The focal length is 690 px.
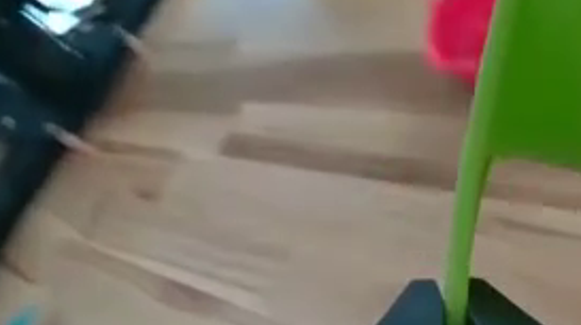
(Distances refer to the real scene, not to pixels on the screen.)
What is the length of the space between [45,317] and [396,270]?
0.992 ft

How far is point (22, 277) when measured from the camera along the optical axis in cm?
58.1

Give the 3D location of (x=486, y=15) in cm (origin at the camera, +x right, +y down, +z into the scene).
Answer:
(10.4, -7.8, 35.7)

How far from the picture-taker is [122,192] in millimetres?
551

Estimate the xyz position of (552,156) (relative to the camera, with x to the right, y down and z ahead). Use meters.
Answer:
(0.042, -0.001, 0.106)

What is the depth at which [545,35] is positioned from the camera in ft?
0.315

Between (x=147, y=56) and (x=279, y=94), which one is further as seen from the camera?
(x=147, y=56)

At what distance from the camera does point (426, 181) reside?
34.9 cm

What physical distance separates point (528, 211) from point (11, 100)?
56.3 cm

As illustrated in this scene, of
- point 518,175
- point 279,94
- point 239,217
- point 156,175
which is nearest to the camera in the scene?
point 518,175

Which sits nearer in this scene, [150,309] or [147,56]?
[150,309]

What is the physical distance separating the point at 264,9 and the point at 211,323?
26.6 centimetres

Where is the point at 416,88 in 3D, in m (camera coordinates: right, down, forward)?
(0.073, -0.043, 0.393)

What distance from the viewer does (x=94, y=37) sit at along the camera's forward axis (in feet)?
2.227

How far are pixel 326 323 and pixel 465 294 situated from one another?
0.259 m

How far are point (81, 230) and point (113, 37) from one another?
20.0 centimetres

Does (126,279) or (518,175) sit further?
(126,279)

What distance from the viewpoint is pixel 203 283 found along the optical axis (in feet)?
1.390

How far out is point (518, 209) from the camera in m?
0.304

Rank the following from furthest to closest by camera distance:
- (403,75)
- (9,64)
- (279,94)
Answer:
(9,64) > (279,94) > (403,75)

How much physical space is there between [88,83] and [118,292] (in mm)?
251

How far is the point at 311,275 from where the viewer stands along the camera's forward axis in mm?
368

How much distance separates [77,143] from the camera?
2.108 feet
